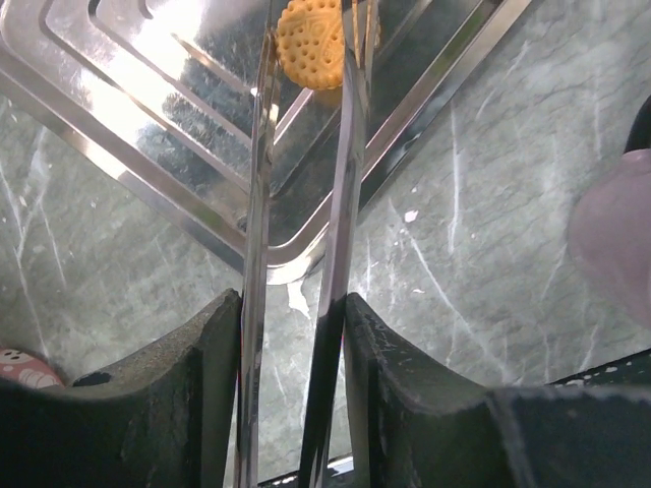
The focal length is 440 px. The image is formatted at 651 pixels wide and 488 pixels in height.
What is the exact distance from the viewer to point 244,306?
0.140m

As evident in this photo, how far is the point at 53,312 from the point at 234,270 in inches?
5.31

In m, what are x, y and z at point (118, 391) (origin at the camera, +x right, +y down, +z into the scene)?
(-0.030, 0.022, 0.063)

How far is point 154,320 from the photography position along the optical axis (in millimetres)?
290

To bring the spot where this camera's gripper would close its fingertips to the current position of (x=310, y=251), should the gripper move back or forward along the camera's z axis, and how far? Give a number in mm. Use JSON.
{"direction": "forward", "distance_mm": 113}

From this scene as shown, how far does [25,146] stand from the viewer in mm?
270

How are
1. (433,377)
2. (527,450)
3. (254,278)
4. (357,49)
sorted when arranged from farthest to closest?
1. (254,278)
2. (357,49)
3. (433,377)
4. (527,450)

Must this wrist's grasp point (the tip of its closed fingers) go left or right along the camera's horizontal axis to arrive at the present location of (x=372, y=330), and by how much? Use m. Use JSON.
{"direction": "right", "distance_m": 0.022}

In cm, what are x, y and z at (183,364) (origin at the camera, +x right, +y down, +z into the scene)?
(-2.7, 2.3, 8.3)

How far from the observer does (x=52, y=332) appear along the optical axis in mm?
299

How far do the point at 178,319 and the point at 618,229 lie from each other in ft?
0.829

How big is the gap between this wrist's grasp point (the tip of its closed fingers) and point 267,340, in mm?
147

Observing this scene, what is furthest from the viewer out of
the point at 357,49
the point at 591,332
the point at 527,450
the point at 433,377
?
the point at 591,332

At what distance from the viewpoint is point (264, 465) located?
0.309 metres

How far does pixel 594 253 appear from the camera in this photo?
0.728 ft

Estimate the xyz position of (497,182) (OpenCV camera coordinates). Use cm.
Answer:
(9.8, -3.5, 25.3)

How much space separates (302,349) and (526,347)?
140mm

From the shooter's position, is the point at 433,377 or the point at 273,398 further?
the point at 273,398

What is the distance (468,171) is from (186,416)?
0.216 m

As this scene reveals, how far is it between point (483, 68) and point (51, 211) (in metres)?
0.277

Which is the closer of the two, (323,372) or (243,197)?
(323,372)

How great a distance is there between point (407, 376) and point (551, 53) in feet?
0.743

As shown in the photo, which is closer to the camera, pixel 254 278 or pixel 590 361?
pixel 254 278

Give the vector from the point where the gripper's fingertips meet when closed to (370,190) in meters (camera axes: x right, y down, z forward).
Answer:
(0.036, -0.048, 0.100)

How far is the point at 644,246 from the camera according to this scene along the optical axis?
7.02 inches

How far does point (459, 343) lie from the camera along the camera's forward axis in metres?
0.276

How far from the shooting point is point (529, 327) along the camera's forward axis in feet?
0.887
